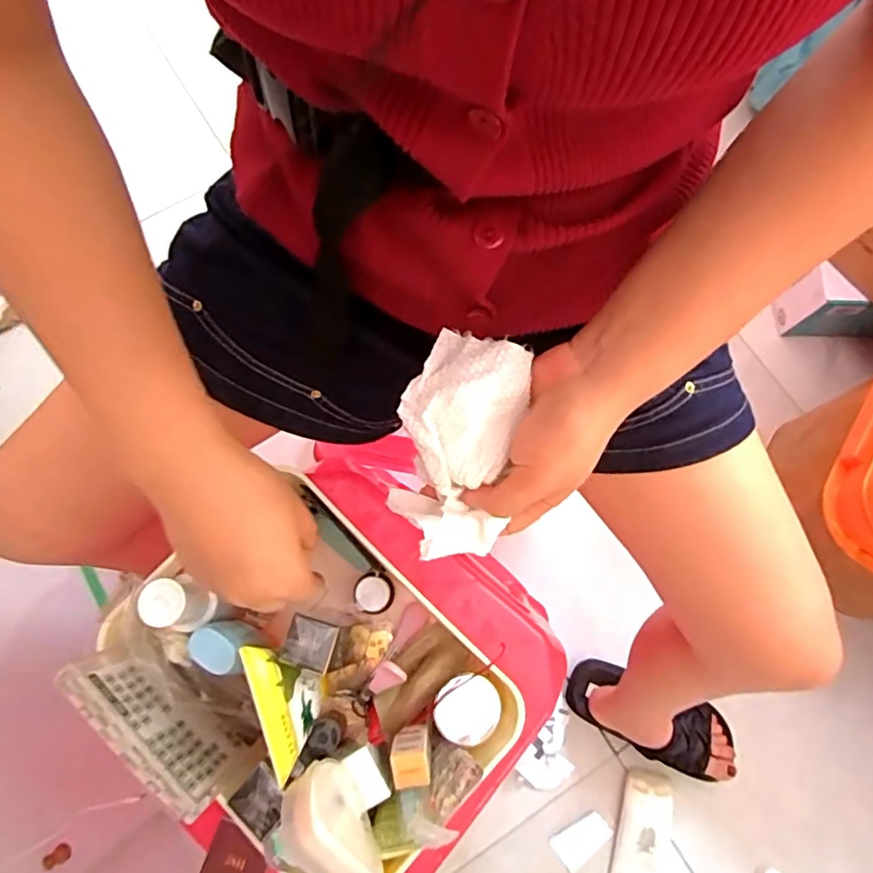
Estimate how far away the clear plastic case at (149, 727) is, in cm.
34.4
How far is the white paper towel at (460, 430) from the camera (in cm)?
32.4
